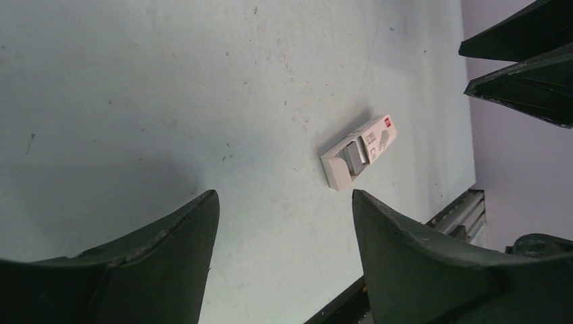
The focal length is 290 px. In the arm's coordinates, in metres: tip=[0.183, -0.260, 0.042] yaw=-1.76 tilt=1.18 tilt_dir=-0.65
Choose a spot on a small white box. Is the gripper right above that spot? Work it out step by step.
Small white box: at (340, 158)
Going straight down, the gripper lands at: (241, 196)
Gap right in the picture ≈ 0.091 m
Gap up in the picture ≈ 0.029 m
Picture right, in the arm's axes = (cos(yaw), sin(yaw)) = (cos(-1.76), sin(-1.76)) = (-0.188, -0.982)
Picture up, in the arm's axes = (-sin(yaw), cos(yaw)) = (0.982, -0.188)
Move = gap right × picture right + gap up × picture up = 0.091 × (-0.188, -0.982) + 0.029 × (0.982, -0.188) = (0.011, -0.095) m
New position = tip + move = (0.183, -0.260) + (0.011, -0.095) = (0.194, -0.355) m
Distance to move = √(0.011² + (-0.095)²) = 0.096 m
Lined up (within 0.02 m)? 0.096 ≥ 0.02, so no
